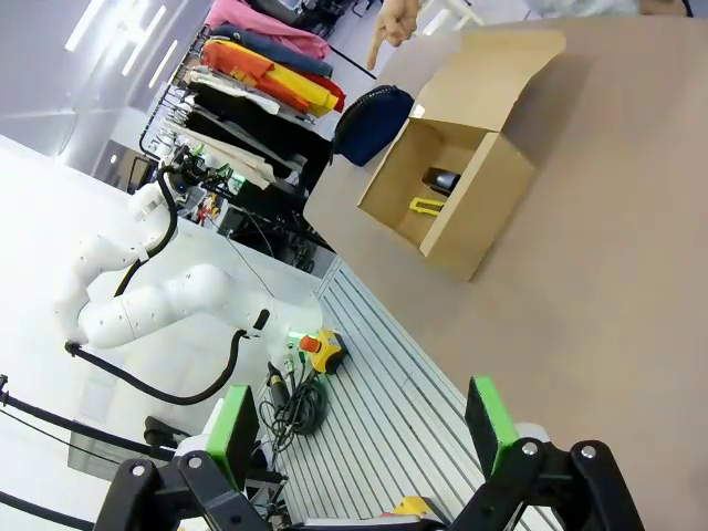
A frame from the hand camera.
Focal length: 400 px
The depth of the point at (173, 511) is 8.5 centimeters.
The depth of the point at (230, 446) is 10.2 centimeters.
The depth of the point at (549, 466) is 9.0 centimeters.
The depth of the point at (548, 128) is 48.7 centimeters.
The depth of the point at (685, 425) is 23.5 centimeters.
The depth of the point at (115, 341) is 81.3 centimeters.
